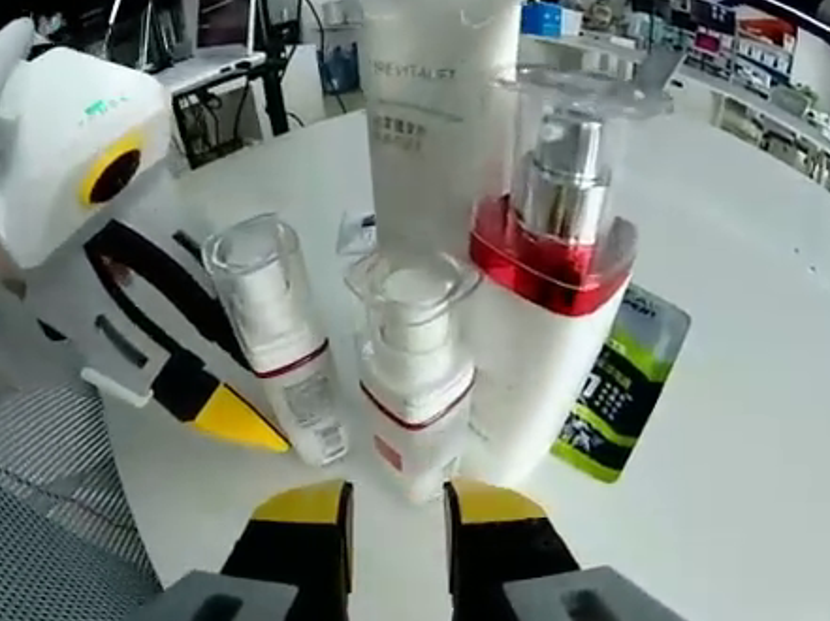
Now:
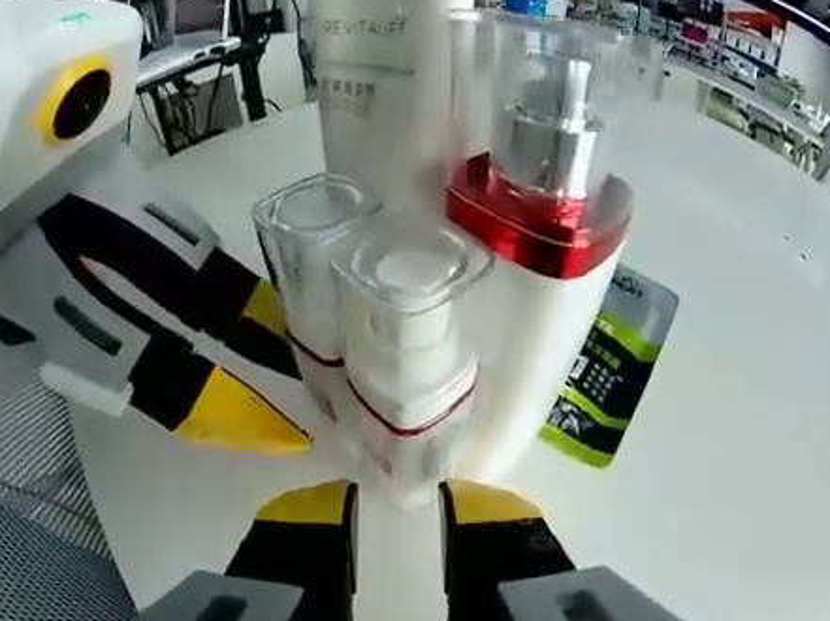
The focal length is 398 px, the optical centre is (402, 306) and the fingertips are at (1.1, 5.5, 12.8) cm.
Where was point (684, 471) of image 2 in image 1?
[688, 484]
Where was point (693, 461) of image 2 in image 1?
[698, 475]
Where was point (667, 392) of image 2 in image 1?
[677, 408]
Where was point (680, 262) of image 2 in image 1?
[690, 282]
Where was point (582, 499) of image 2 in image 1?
[590, 510]
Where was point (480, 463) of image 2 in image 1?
[492, 471]
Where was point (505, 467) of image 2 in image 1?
[516, 477]
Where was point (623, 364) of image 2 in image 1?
[634, 384]
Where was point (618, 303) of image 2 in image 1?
[631, 323]
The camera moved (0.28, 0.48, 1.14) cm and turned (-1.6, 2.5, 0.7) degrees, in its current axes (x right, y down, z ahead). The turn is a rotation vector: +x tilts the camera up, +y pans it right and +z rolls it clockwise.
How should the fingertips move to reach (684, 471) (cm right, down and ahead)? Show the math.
Same point in image 1: (688, 484)
Lens distortion: too large to triangulate
Estimated depth: about 14.7 cm
Right of the camera: about 13.9 cm
Down from the camera: about 8.1 cm
From the fingertips = (right, down, depth) - fingertips = (13.9, 8.1, 14.7) - (1.1, 5.5, 12.8) = (12.8, 2.6, 1.9) cm
Would the fingertips close on that exact spot? no
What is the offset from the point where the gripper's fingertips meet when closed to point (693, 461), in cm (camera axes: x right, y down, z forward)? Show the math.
Same point in image 1: (698, 475)
Lens distortion: too large to triangulate
Estimated depth: about 15.0 cm
Right of the camera: about 14.8 cm
Down from the camera: about 7.9 cm
From the fingertips = (right, down, depth) - fingertips = (14.8, 7.9, 15.0) - (1.1, 5.5, 12.8) = (13.7, 2.4, 2.2) cm
Would the fingertips close on that exact spot? no
